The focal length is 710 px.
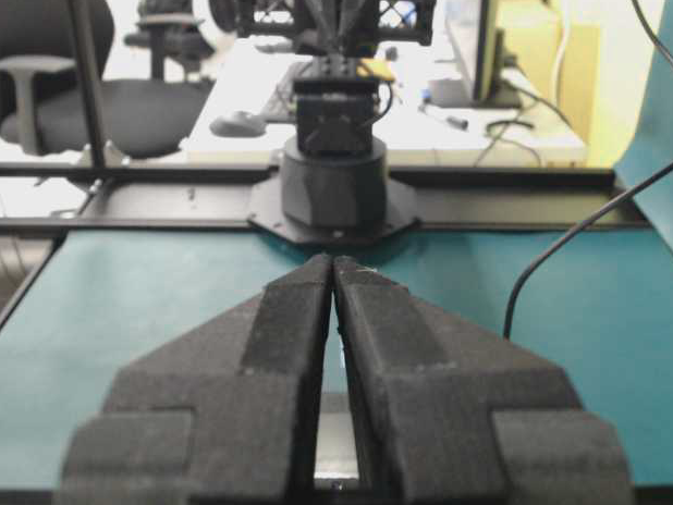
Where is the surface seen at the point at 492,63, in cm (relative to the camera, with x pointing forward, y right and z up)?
(137.2, 30.2, 36.5)

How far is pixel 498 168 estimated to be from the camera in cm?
93.1

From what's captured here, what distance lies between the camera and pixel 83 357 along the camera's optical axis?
0.586 meters

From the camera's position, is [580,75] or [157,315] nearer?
[157,315]

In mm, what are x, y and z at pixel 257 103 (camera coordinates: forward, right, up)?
(1245, -138, 261)

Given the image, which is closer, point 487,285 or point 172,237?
point 487,285

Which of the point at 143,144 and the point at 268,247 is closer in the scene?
the point at 268,247

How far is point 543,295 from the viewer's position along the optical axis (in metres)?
0.700

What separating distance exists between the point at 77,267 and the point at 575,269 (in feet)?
1.689

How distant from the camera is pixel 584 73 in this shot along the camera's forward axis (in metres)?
1.869

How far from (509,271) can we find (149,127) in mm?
1295

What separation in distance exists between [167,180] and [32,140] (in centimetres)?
99.5

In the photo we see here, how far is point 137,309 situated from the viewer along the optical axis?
65.0cm

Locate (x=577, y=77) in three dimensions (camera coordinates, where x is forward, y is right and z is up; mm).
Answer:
(1875, 636, 461)

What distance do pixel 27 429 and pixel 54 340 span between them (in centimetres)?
11.0

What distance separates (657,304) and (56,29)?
1.740 metres

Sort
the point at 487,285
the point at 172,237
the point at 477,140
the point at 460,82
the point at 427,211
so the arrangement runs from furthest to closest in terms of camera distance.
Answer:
the point at 460,82
the point at 477,140
the point at 427,211
the point at 172,237
the point at 487,285

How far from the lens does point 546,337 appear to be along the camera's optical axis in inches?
25.04

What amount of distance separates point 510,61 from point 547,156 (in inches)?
19.93

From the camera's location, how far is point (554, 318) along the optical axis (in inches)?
26.19

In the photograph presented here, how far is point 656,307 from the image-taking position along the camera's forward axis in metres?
0.687

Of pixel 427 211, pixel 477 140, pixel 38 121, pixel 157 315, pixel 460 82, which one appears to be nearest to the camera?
pixel 157 315

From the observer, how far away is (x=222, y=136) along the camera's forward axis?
1105 millimetres
